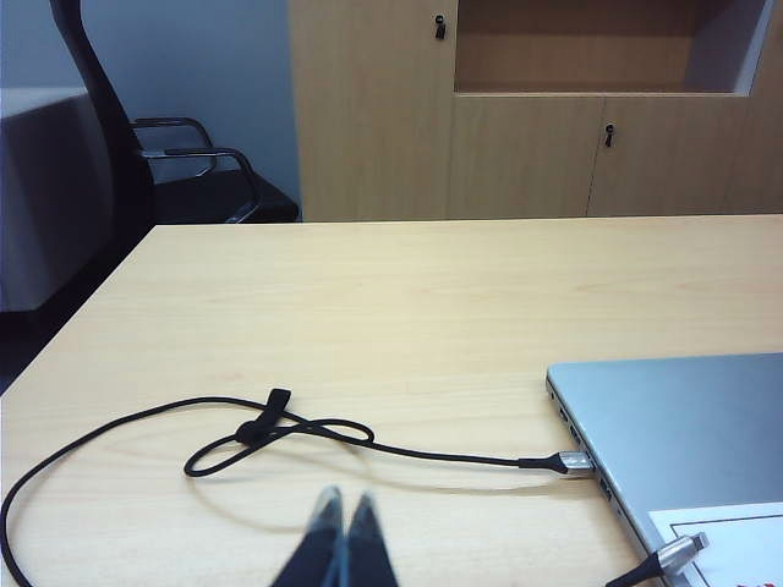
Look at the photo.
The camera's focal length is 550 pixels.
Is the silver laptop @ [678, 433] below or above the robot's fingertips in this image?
Above
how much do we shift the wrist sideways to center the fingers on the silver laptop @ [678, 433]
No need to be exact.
17 cm right
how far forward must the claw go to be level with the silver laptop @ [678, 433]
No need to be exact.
Approx. 18 cm
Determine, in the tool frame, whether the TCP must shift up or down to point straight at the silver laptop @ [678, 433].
Down
